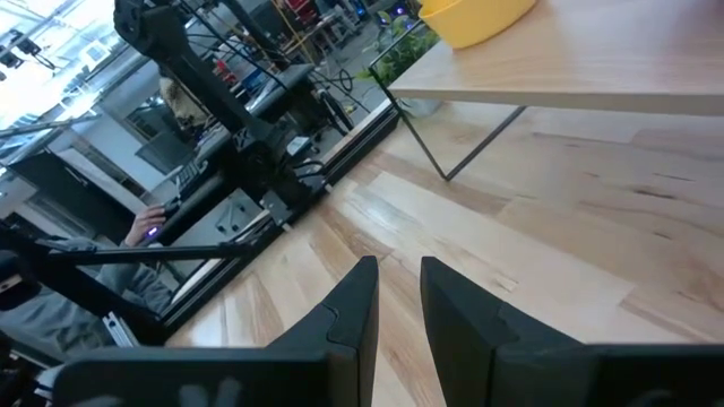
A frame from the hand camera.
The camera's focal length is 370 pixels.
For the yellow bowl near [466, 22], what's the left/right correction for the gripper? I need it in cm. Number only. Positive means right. +8.1
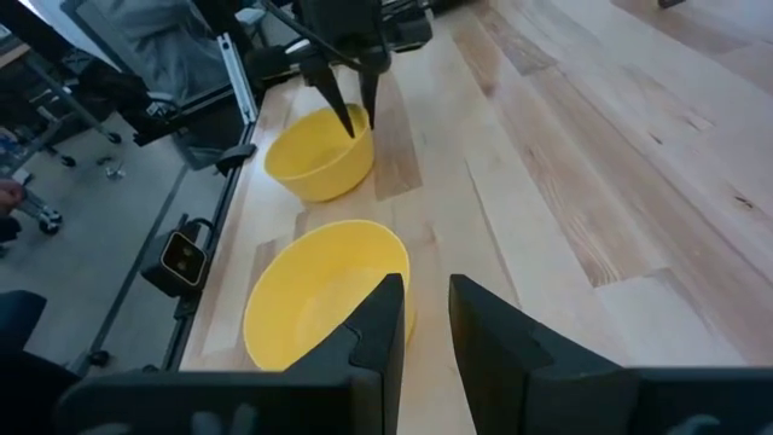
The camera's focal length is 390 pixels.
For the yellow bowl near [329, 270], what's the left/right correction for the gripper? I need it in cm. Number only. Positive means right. -5.7
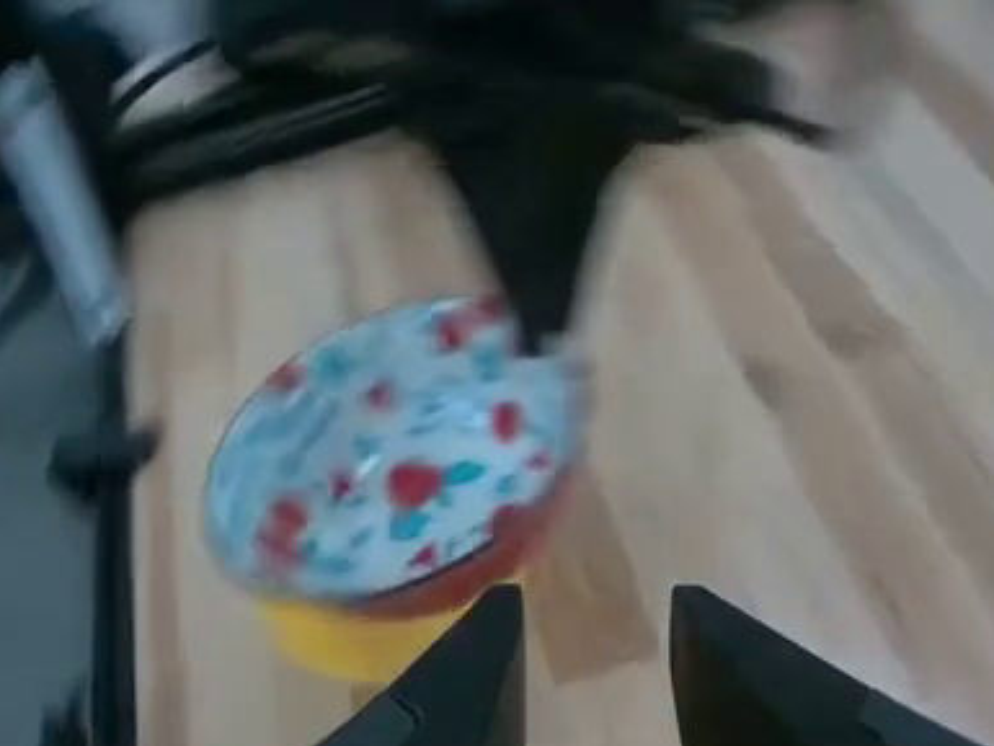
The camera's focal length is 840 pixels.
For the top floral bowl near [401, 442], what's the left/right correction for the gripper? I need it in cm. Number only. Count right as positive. -5.1
